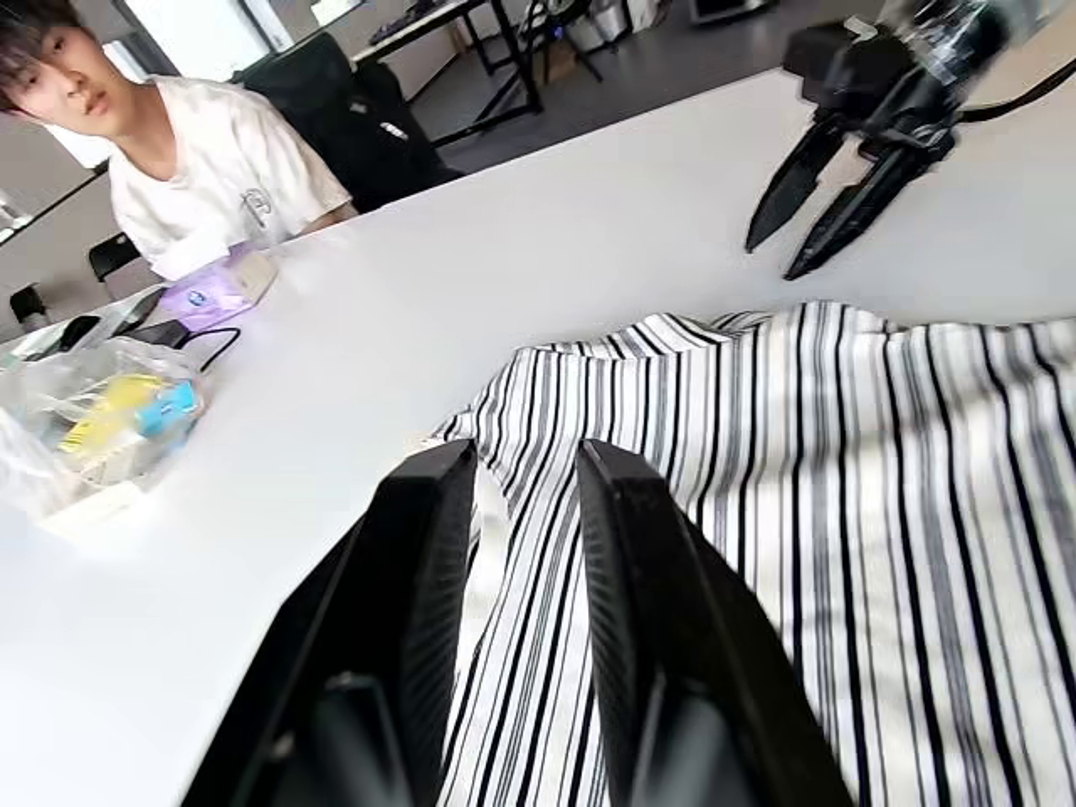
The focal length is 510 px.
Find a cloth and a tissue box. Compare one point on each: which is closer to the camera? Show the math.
Cloth: pixel (876, 469), depth ≈ 21.6 cm
Tissue box: pixel (226, 286), depth ≈ 68.8 cm
Depths: 21.6 < 68.8
Closer to the camera: cloth
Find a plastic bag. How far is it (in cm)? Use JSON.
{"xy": [91, 416], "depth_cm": 48.5}
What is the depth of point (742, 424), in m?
0.256
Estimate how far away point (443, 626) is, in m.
0.070
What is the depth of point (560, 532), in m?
0.256
